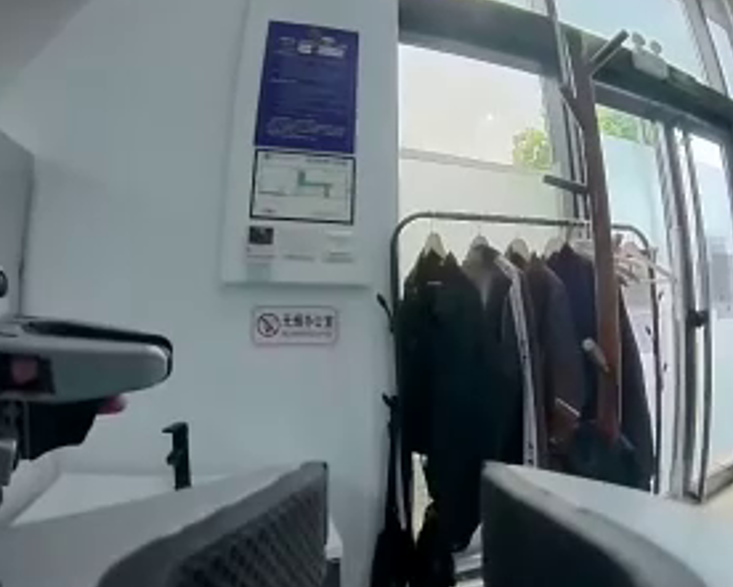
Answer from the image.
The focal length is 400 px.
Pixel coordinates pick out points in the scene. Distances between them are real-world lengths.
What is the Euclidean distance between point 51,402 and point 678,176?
Straight line: 107.7 inches.
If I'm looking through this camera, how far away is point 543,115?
70.2 inches, roughly.
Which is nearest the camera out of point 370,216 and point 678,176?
Point 370,216, I think.
